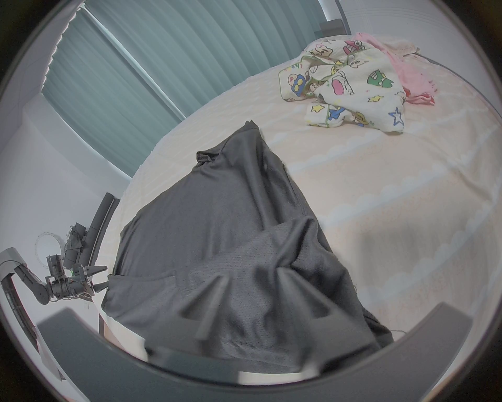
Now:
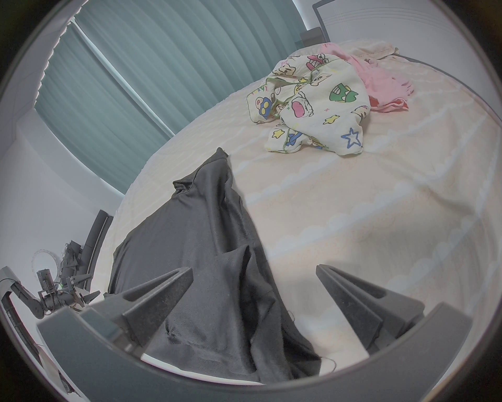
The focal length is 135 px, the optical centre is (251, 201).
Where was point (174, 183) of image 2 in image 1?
[198, 154]
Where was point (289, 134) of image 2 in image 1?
[330, 110]
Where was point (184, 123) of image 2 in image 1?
[197, 107]
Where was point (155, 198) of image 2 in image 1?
[169, 174]
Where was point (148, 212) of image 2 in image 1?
[161, 188]
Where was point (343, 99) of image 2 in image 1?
[379, 84]
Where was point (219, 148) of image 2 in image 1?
[248, 121]
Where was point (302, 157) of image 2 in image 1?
[346, 131]
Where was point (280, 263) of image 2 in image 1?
[338, 233]
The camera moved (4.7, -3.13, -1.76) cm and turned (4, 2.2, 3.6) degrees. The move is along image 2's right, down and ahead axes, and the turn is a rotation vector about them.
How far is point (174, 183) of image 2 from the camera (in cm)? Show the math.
Match in image 1: (198, 154)
Lens distortion: too large to triangulate
Estimated depth ≈ 27.8 cm
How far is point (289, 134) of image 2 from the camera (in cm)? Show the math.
Match in image 1: (330, 110)
Lens distortion: too large to triangulate
Estimated depth ≈ 20.2 cm
